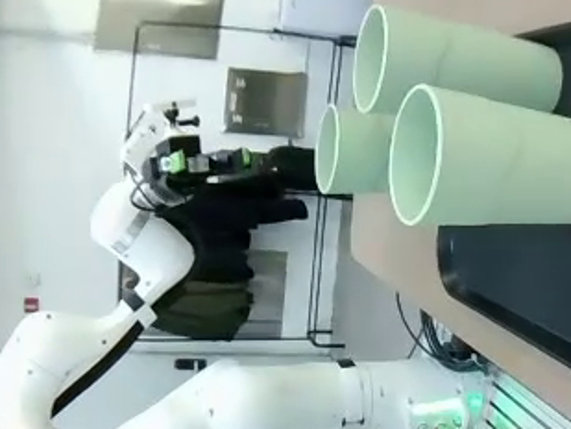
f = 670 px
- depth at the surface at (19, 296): 4.15 meters
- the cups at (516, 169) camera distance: 0.38 meters
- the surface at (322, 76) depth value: 4.37 meters
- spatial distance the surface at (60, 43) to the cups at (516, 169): 4.18 meters
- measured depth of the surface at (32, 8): 4.03 meters
